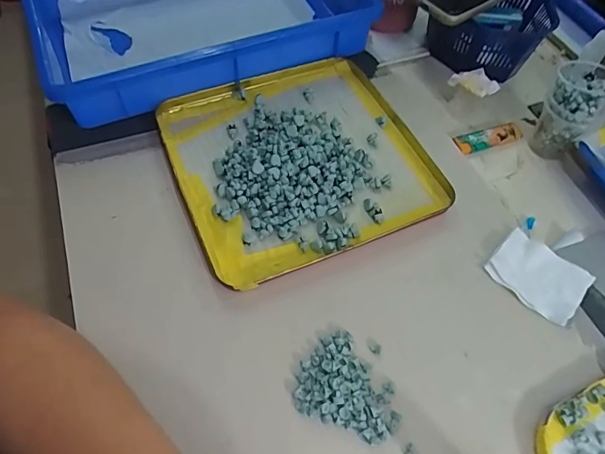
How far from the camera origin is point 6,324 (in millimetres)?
302

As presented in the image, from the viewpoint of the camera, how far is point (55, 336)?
0.996ft

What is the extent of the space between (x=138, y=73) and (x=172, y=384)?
0.958 feet

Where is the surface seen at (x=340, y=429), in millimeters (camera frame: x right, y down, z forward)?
(27, 145, 322)

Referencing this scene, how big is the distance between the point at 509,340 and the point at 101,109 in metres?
0.444

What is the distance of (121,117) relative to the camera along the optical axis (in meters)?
0.485

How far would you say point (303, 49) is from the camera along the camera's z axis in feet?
1.665

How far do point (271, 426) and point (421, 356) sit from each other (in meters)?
0.128

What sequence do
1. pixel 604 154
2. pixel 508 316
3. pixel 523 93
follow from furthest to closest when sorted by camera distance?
pixel 523 93 → pixel 604 154 → pixel 508 316

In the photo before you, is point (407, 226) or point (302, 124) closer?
point (407, 226)

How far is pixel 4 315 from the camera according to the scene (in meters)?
0.306

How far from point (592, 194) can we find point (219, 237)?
38.3 cm

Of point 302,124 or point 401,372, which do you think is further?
point 302,124

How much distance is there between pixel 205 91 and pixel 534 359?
0.418 m

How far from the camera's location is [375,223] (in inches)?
16.54

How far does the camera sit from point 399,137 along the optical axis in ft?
1.574

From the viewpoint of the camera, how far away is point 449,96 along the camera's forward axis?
53.6cm

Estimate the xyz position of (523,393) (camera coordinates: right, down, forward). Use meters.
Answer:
(0.171, 0.129, 0.346)

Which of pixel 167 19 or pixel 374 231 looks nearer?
pixel 374 231

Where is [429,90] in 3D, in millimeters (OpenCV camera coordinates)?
(156, -167, 548)

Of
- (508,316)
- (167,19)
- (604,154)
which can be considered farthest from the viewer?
(167,19)

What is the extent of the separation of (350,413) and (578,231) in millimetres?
288

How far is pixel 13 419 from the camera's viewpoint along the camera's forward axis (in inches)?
10.08
